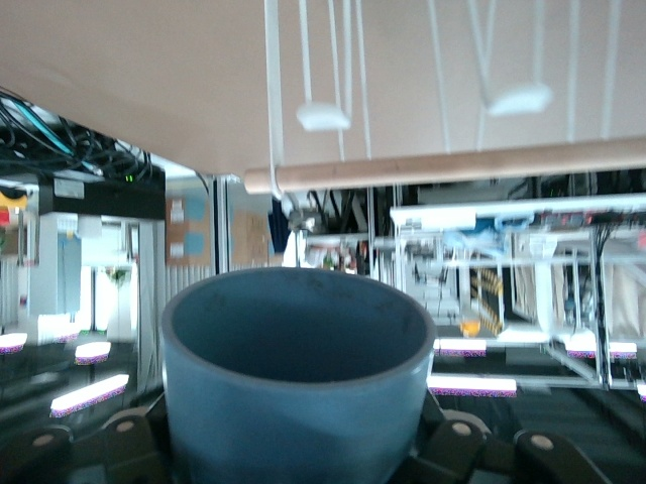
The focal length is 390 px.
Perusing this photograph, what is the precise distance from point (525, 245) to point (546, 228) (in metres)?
0.30

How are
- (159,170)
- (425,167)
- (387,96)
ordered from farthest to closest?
(159,170), (387,96), (425,167)

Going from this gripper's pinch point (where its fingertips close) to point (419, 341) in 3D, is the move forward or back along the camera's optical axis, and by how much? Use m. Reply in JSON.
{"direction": "back", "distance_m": 0.052}

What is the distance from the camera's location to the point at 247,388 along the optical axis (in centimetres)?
7.8

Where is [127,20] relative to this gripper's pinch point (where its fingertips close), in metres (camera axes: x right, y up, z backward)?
(-0.167, 0.264, -0.181)

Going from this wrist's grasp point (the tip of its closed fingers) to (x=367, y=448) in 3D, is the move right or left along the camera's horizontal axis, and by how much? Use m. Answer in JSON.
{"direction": "right", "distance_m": 0.019}

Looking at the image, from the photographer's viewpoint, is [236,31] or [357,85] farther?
[357,85]

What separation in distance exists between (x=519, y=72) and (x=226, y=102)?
14.56 inches

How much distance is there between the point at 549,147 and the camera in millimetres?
180

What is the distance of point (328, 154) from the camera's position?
2.586 ft

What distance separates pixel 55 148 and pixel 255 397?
688 mm

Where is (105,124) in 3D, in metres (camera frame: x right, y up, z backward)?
(-0.335, 0.185, -0.589)

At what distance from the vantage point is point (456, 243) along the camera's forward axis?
7.385 ft

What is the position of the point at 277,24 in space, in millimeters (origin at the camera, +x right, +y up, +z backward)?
(-44, 200, -351)

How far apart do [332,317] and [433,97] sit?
1.546ft

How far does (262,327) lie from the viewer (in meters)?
0.14

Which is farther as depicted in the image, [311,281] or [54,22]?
[54,22]

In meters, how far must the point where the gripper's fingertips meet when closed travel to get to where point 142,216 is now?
0.81

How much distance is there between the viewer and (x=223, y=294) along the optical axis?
133mm

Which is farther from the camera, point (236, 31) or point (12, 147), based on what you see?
point (12, 147)

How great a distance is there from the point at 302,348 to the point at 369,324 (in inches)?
1.16

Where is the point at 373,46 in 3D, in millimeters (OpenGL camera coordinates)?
(49, 207, -402)

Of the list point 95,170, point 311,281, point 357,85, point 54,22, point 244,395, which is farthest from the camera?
point 95,170

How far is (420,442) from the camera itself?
0.12 meters

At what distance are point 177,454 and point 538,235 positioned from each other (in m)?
2.57

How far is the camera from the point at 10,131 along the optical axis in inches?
22.26

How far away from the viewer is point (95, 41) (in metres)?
0.38
